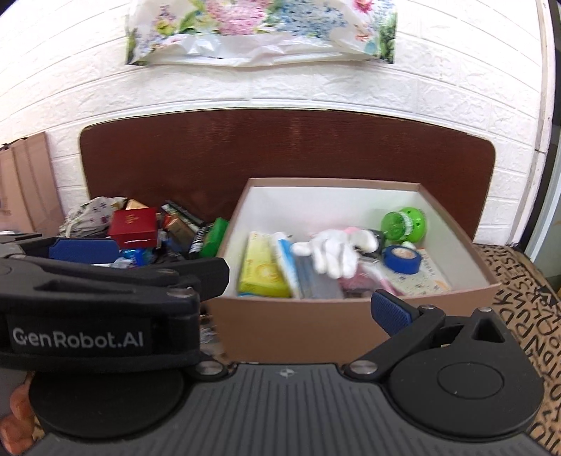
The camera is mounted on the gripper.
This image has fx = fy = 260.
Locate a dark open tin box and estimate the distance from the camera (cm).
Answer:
I can't spot any dark open tin box.
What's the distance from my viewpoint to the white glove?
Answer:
Somewhere near 31.8 centimeters.
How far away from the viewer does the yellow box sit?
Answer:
Looks like 33.8 centimeters.
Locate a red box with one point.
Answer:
(134,222)
